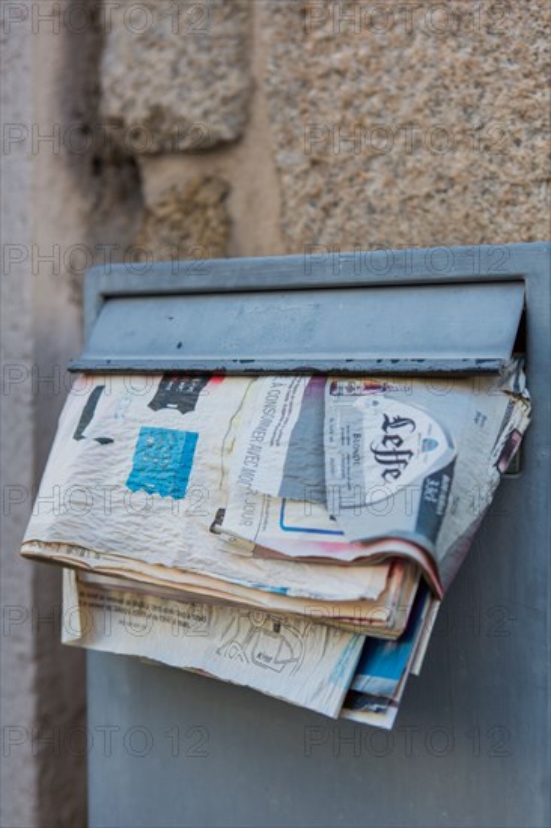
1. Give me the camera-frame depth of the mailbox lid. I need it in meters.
0.831
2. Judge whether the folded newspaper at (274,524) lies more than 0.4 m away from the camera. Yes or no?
Yes.
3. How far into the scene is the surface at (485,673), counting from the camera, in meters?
0.801
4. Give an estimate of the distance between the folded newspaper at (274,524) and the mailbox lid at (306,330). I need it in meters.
0.120
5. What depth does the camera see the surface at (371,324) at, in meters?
0.813
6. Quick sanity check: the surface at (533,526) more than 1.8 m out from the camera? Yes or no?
No.
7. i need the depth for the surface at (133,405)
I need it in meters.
0.847
